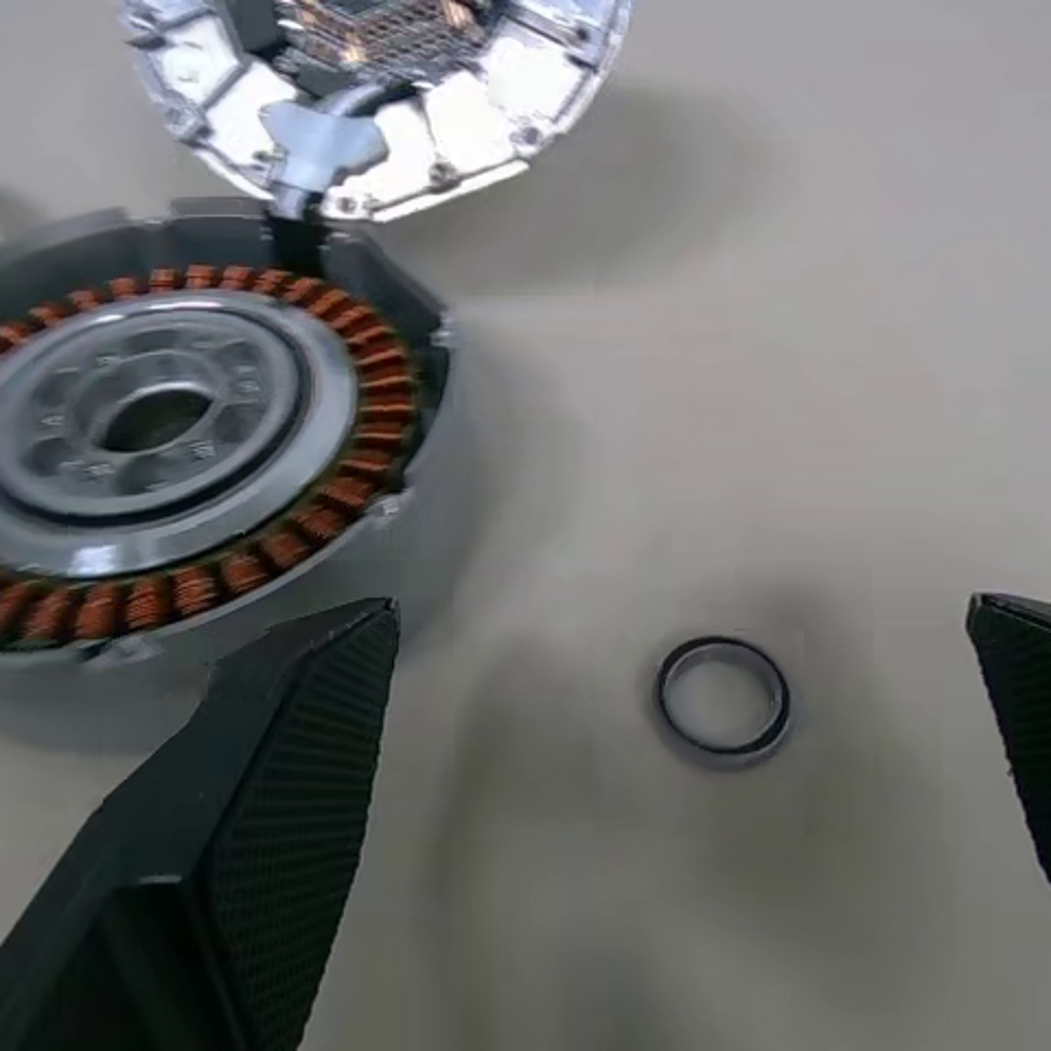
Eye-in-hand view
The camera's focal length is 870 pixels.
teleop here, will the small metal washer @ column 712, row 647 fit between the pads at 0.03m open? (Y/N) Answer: Y.
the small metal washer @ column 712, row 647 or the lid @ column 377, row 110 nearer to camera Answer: The small metal washer.
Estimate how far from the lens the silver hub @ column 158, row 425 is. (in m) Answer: About 0.132m.
